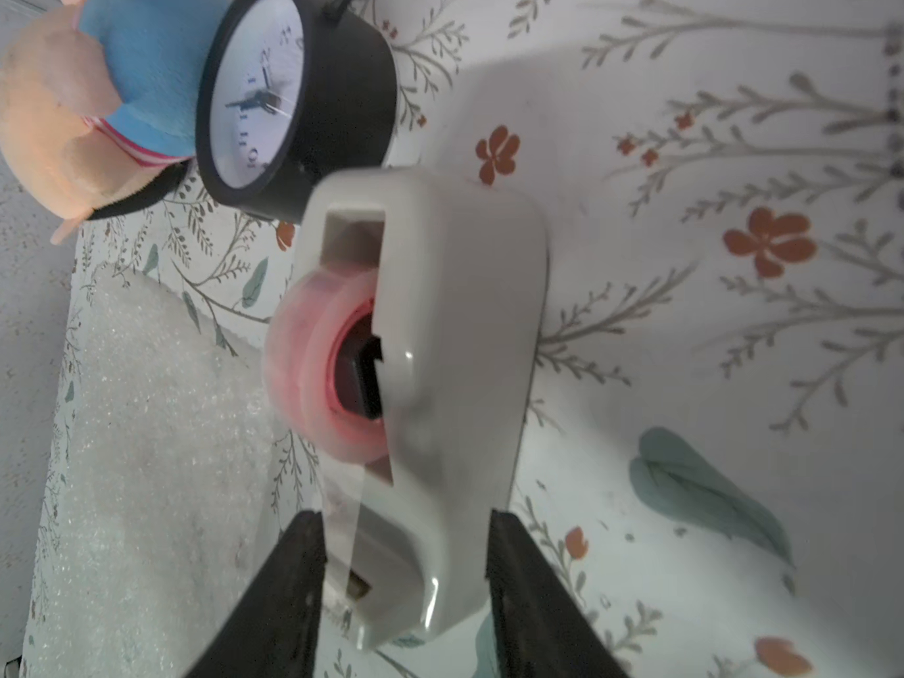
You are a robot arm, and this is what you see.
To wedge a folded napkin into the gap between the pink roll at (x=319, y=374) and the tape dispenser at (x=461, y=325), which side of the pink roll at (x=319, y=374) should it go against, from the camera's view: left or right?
right

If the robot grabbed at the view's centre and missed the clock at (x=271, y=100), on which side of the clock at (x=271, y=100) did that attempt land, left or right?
right

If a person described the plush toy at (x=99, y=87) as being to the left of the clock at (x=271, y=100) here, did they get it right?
yes

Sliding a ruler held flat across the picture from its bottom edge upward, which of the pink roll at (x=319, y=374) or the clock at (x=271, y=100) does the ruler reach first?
the pink roll

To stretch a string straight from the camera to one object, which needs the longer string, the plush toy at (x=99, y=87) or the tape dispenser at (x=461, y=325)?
the plush toy

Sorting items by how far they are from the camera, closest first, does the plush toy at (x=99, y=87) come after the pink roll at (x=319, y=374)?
yes

